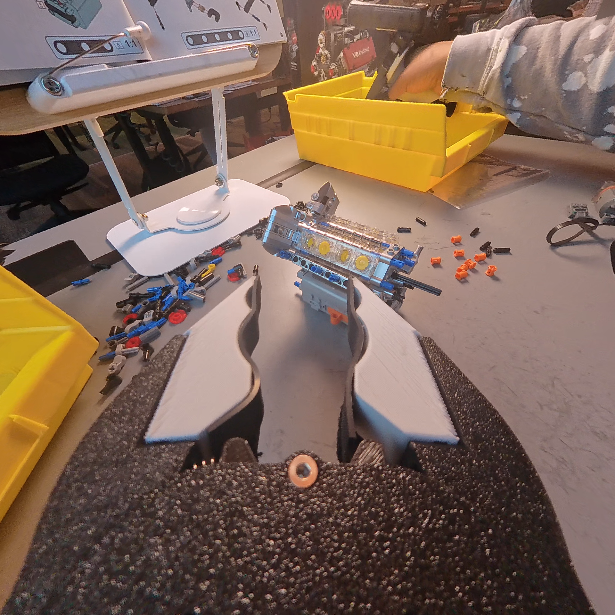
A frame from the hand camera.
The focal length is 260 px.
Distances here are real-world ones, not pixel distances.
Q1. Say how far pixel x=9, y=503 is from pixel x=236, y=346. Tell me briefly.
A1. Looks like 18 cm.

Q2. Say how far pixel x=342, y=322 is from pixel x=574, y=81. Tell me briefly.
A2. Looks like 40 cm.

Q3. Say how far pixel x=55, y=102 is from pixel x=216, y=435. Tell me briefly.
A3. Looks like 27 cm.

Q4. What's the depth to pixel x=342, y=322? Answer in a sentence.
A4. Pixel x=342, y=322 sits about 22 cm away.

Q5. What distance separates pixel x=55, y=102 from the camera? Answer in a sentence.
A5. It's about 18 cm away.

